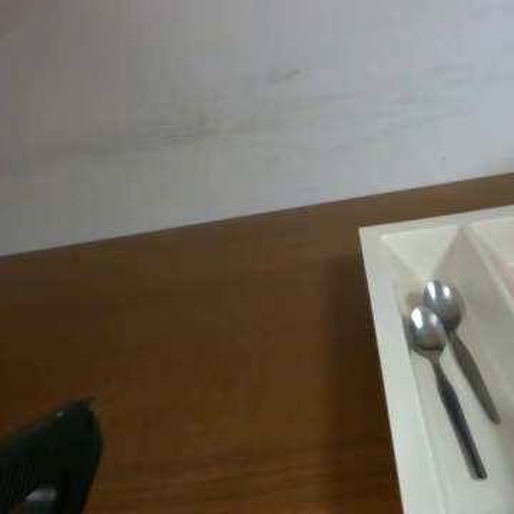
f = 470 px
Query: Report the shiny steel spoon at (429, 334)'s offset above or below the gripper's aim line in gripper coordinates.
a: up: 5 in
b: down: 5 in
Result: b
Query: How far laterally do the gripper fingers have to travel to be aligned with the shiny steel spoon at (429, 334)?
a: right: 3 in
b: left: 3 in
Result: a
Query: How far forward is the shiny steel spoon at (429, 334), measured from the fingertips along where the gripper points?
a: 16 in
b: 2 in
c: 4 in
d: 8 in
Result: d
